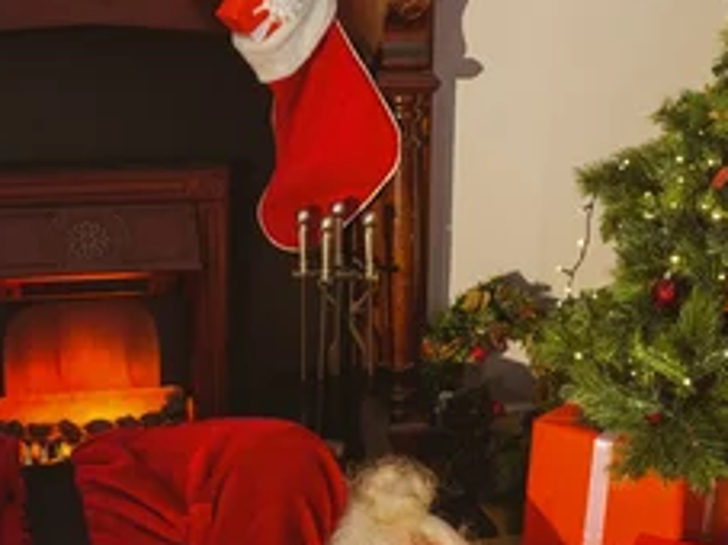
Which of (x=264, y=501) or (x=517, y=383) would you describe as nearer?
(x=264, y=501)

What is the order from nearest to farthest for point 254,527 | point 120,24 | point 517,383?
point 254,527 < point 120,24 < point 517,383

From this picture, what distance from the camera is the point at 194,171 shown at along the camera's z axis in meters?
3.73

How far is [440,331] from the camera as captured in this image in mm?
3918

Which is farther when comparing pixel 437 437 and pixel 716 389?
pixel 437 437

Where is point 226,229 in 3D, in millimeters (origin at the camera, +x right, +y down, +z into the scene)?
(-299, -95, 3783)

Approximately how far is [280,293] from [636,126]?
37.3 inches

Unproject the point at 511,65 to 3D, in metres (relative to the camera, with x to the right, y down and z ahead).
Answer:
(0.35, -0.49, 4.02)

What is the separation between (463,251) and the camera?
162 inches

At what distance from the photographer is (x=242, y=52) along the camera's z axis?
359cm

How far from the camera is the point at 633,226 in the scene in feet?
10.8

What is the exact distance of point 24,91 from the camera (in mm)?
3751

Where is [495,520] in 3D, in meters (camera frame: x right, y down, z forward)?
(0.29, 0.54, 3.73)

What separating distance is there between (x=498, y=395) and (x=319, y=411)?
519 mm

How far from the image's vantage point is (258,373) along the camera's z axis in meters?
4.01

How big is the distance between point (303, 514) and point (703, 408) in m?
0.83

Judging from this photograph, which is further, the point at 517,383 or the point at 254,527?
the point at 517,383

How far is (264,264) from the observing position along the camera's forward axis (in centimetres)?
395

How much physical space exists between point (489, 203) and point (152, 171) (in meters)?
0.84

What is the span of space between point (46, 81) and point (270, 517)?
58.0 inches

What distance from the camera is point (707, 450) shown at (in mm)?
3038

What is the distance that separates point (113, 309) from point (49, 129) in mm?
422

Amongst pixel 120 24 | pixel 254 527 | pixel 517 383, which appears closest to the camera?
pixel 254 527
